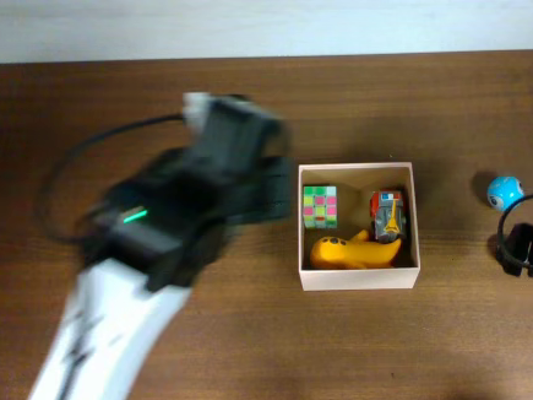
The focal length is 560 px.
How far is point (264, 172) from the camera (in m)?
0.565
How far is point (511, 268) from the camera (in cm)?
69.5
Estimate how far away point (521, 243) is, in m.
0.693
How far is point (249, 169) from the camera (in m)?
0.464
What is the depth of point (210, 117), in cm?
43.0
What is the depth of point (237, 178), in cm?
45.8
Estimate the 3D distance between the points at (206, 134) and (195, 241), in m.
0.090
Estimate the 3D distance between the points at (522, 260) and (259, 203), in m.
0.342
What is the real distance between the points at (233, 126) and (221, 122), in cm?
1.1
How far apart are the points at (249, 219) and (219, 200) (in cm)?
13.9
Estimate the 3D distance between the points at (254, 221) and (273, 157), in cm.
7.1
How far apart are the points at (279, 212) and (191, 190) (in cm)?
16.5
